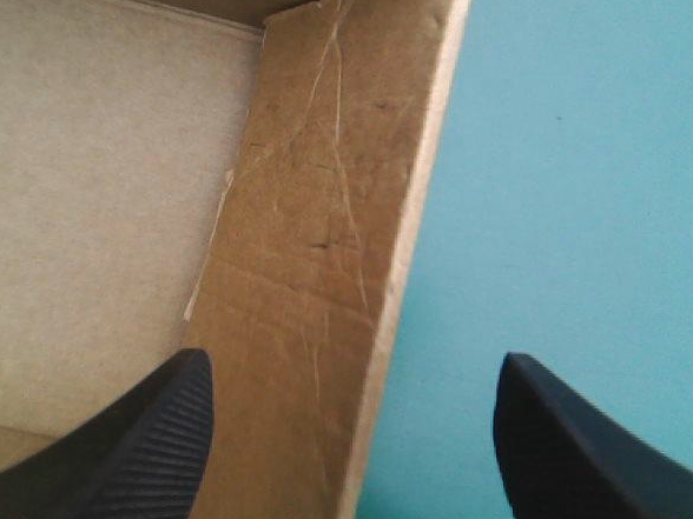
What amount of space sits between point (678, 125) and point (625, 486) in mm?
224

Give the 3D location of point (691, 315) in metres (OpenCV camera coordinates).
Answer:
(0.146, 0.024, 0.249)

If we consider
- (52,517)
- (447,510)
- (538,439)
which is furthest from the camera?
(447,510)

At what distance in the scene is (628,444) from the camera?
0.086 meters

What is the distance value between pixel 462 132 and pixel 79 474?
8.16 inches

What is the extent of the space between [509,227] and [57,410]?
0.637 feet

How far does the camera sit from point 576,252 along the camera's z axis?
0.810 ft

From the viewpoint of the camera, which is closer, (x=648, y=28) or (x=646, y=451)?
(x=646, y=451)

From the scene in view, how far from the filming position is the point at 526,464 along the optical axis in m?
0.106

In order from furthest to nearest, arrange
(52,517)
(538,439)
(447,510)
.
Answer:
(447,510), (538,439), (52,517)

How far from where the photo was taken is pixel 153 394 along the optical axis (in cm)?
9.8

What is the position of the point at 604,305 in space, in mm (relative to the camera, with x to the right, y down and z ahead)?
(108, 19, 247)

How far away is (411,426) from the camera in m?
0.241

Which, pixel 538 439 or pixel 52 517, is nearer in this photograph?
pixel 52 517

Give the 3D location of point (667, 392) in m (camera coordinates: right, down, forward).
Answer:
(0.134, 0.056, 0.247)

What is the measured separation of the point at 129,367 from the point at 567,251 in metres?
0.184

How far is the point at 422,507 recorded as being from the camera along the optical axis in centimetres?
24.0

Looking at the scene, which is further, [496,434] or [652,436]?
[652,436]

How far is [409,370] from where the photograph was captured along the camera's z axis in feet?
0.793

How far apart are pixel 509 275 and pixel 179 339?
0.137 m

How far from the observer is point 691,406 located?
0.248 metres

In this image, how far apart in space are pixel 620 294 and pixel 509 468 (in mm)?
159

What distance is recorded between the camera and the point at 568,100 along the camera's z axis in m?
0.249
